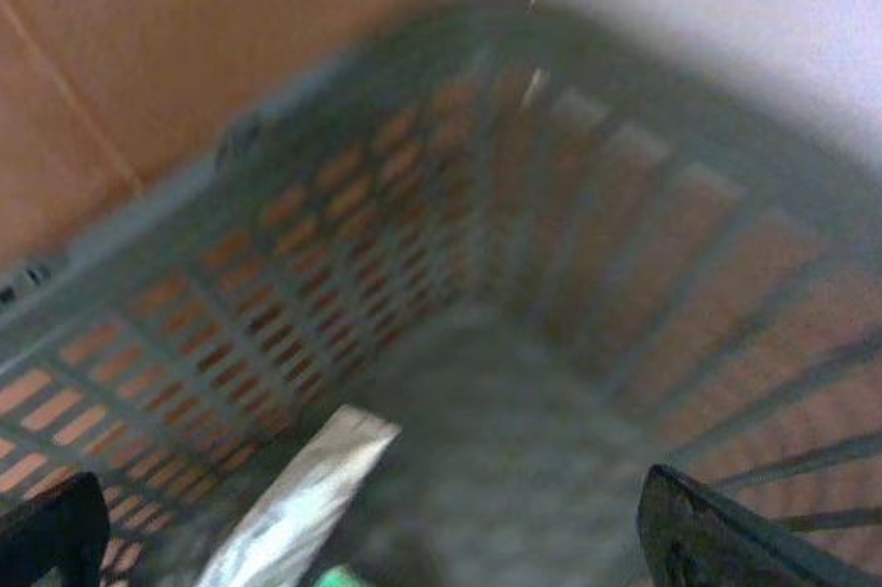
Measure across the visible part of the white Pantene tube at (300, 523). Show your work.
Actual size: about 5.2 cm
Edges: (260, 496), (325, 539)
Size in the image = sqrt((325 - 260)^2 + (539 - 496)^2) = 78 px
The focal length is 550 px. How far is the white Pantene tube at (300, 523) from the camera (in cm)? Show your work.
Distance from the camera = focal length * actual size / size in the image = 550 * 5.2 / 78 = 36.7 cm
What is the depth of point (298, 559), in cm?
35.3
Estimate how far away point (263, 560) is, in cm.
34.2
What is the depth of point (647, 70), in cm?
24.1
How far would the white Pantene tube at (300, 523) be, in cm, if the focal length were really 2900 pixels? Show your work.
Distance from the camera = focal length * actual size / size in the image = 2900 * 5.2 / 78 = 193.3 cm
